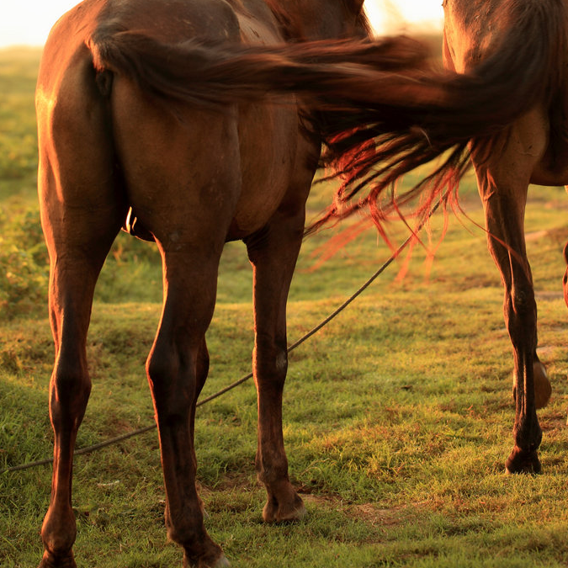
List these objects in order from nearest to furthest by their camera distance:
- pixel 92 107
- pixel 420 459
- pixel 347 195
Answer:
1. pixel 92 107
2. pixel 347 195
3. pixel 420 459

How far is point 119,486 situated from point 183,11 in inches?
126

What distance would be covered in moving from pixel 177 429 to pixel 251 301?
40.8ft

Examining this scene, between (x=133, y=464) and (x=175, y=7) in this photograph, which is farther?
(x=133, y=464)

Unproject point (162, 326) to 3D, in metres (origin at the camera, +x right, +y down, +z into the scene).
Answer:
(-0.43, 0.15, 6.50)

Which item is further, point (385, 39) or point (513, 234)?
point (513, 234)

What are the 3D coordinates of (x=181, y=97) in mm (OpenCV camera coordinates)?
(-344, -626, 6169)

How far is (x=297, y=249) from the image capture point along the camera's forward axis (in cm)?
851

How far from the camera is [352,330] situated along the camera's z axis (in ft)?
49.8

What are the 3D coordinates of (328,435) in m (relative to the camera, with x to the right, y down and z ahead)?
(0.25, 0.86, 10.38)

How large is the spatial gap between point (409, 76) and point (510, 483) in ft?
7.89

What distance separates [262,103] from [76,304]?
3.21 ft

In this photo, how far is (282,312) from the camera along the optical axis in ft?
27.4

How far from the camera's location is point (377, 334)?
592 inches

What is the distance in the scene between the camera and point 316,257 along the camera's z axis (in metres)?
23.0

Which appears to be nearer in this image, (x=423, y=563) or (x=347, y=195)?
(x=423, y=563)

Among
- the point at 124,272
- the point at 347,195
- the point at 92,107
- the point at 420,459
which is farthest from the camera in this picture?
the point at 124,272

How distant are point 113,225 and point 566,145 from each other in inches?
107

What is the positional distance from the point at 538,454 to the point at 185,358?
2.90 metres

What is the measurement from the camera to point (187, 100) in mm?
6192

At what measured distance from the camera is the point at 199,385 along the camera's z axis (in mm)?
8053

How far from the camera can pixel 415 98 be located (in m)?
6.72

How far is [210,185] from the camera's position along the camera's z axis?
6.47 m
